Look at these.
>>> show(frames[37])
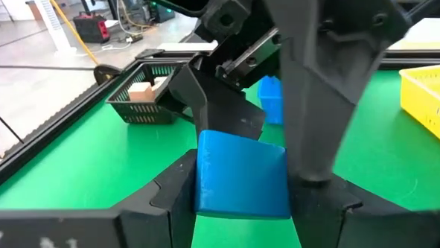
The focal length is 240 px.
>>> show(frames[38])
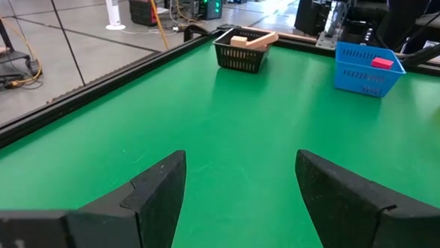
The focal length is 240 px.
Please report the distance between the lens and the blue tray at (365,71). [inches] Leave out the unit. 16.9
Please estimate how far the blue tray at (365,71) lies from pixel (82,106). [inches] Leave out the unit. 18.9
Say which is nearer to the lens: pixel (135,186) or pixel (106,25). pixel (135,186)
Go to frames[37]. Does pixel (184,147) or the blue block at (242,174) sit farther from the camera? pixel (184,147)
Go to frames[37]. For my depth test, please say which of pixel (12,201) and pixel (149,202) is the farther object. pixel (12,201)
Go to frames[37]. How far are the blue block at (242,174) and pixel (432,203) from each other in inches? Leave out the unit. 10.6
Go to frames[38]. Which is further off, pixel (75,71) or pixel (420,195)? pixel (75,71)
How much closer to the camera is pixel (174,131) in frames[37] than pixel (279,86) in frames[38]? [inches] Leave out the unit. 3.2
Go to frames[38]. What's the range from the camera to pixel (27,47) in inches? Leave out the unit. 107.0
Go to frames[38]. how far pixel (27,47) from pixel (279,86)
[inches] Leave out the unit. 131.1
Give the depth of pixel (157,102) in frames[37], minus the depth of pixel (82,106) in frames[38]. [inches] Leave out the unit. -7.1
